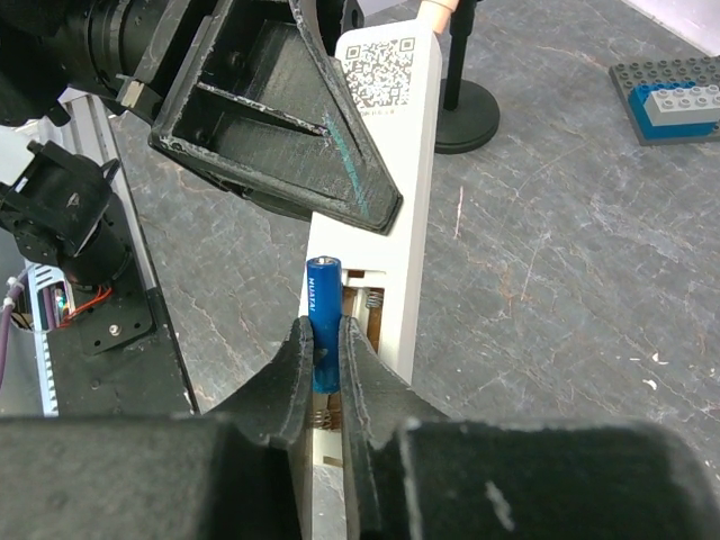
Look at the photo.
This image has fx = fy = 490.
**Question:** If I'm looking through this camera, how far away is the battery near (323,267)?
(1) 8.4 centimeters (2) 5.2 centimeters (3) 13.7 centimeters (4) 3.2 centimeters
**Answer:** 3

**Question:** Does the ray from the fingers go within 4.3 centimeters of the battery near (323,267)?
(1) Yes (2) No
**Answer:** 1

